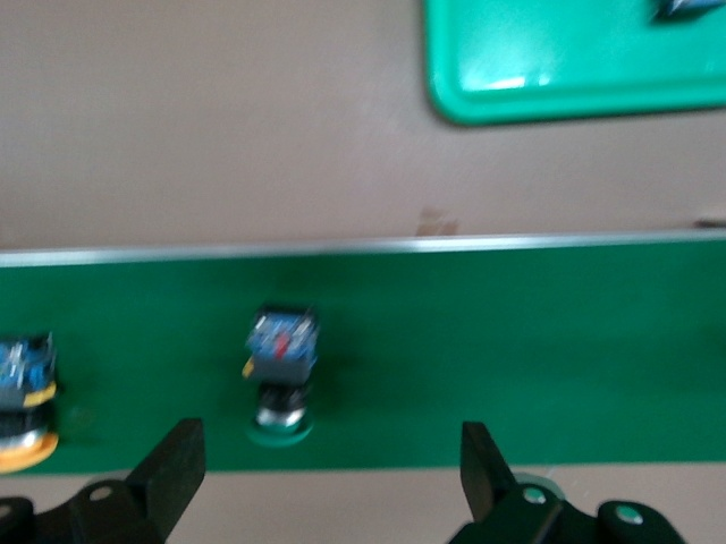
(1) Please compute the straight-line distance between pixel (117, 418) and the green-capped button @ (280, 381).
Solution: 118 mm.
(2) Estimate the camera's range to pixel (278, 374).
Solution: 255 mm.
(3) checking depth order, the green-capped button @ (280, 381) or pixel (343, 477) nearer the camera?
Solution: The green-capped button @ (280, 381).
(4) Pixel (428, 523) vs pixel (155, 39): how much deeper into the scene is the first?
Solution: 77 mm.
